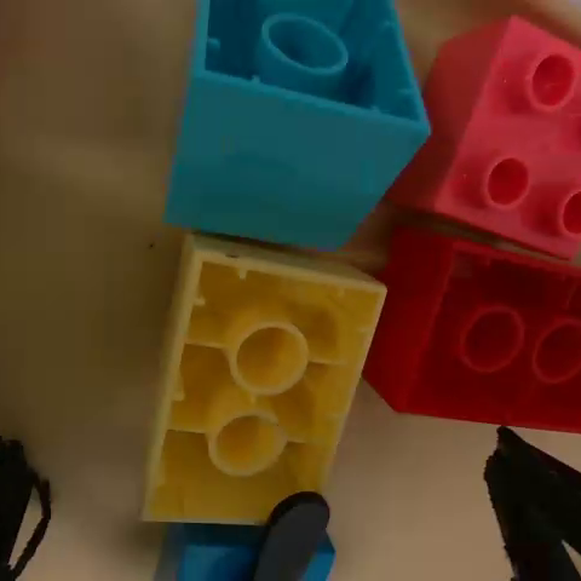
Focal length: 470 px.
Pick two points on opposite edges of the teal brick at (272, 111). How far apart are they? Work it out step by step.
Physical size ~ 3.2 cm
Edges: (186, 98), (426, 136)
Apparent size = sqrt((426 - 186)**2 + (136 - 98)**2) = 243 px
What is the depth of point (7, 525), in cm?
8.7
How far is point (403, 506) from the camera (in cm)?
12.4
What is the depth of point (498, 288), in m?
0.091
